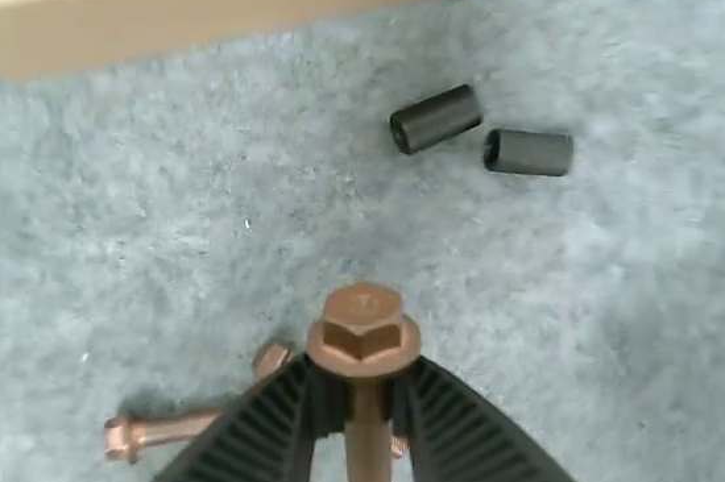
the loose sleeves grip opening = 2 cm
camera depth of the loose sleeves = 24 cm
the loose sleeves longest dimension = 4 cm
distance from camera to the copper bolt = 11 cm
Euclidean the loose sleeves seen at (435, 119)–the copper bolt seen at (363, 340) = 15 cm
